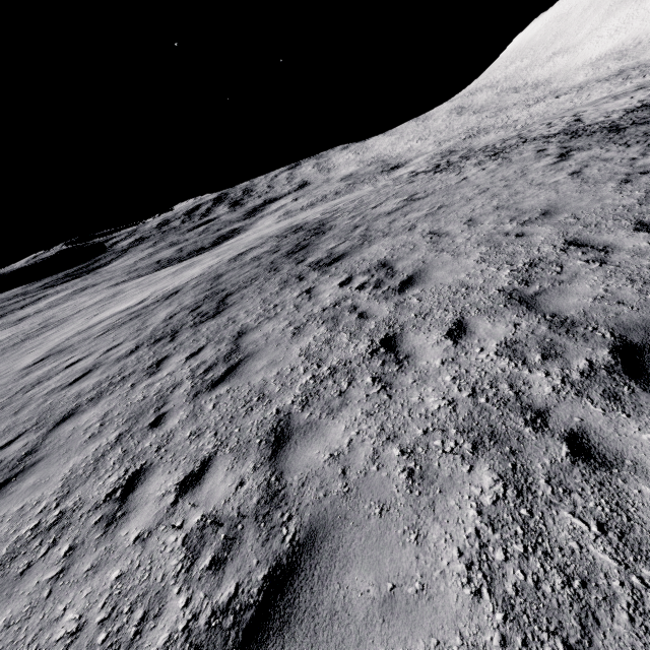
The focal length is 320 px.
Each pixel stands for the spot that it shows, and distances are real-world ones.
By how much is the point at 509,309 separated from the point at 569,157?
11584mm

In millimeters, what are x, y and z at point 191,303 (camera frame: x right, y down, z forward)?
(-5092, -832, 12391)

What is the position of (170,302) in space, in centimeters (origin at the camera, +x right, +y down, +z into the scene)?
(-662, -98, 1388)

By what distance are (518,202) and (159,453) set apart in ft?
35.2

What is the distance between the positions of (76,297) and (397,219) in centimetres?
8502

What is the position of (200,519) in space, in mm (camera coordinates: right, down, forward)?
(-1311, 2049, 3424)

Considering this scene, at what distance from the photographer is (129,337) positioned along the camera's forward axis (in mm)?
11008

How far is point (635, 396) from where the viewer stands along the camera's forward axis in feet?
9.87

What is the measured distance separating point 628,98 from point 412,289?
31.3 m

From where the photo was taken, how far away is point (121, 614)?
9.35 feet

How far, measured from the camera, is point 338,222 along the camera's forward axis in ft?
56.9

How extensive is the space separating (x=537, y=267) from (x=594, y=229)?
1791mm

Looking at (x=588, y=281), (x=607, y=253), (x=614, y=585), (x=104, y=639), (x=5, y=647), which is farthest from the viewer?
(x=607, y=253)

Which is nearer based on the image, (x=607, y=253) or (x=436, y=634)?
(x=436, y=634)

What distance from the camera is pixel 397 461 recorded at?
3252 mm

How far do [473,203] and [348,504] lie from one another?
11.0 metres

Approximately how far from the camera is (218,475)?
3.92m

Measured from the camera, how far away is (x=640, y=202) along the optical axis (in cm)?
664

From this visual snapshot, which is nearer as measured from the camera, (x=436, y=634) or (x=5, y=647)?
(x=436, y=634)

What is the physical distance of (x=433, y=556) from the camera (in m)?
2.45

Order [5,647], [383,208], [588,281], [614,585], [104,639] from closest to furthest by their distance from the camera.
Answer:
1. [614,585]
2. [104,639]
3. [5,647]
4. [588,281]
5. [383,208]

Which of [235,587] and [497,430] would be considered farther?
[497,430]

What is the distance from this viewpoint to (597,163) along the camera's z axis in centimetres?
1028
